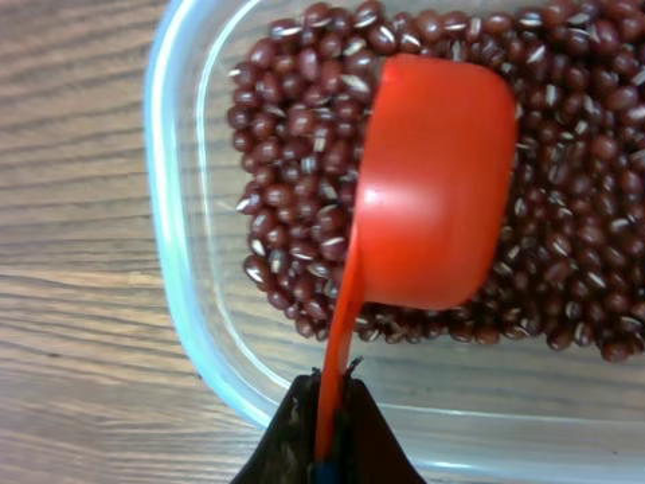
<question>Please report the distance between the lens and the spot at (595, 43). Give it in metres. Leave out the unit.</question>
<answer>0.107</answer>
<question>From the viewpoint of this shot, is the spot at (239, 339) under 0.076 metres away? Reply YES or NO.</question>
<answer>NO</answer>
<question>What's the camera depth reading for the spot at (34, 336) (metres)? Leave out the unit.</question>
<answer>0.211</answer>
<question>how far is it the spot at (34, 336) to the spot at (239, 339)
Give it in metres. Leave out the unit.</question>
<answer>0.106</answer>
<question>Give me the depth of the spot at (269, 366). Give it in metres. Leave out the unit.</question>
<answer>0.185</answer>
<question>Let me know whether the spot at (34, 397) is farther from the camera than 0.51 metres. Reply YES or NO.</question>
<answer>NO</answer>
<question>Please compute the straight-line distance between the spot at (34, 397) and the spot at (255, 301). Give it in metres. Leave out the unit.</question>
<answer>0.133</answer>
